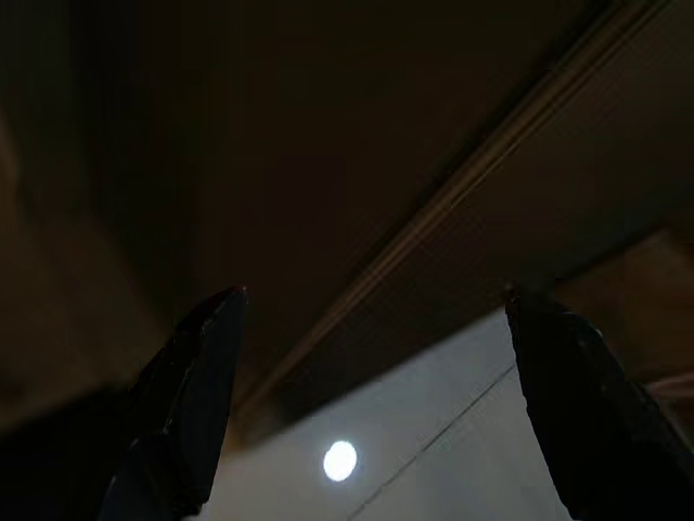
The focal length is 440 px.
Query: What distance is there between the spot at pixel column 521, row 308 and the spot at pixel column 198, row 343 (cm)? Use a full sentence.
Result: Measured point to point, the spot at pixel column 521, row 308 and the spot at pixel column 198, row 343 are 7.1 centimetres apart.
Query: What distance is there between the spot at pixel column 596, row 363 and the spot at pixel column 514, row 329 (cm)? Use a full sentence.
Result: Measured point to point, the spot at pixel column 596, row 363 and the spot at pixel column 514, row 329 are 2.7 centimetres apart.
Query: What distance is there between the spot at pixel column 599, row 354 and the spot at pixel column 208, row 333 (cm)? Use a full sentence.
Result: Measured point to point, the spot at pixel column 599, row 354 and the spot at pixel column 208, row 333 are 7.2 centimetres apart.
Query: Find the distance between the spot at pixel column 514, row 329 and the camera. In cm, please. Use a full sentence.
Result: The camera depth at the spot at pixel column 514, row 329 is 10.1 centimetres.
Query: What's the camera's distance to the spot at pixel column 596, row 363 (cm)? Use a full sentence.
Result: From the viewpoint of this photo, the spot at pixel column 596, row 363 is 7.5 centimetres away.
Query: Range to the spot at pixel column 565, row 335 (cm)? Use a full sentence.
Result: In this image, the depth of the spot at pixel column 565, row 335 is roughly 8.2 centimetres.
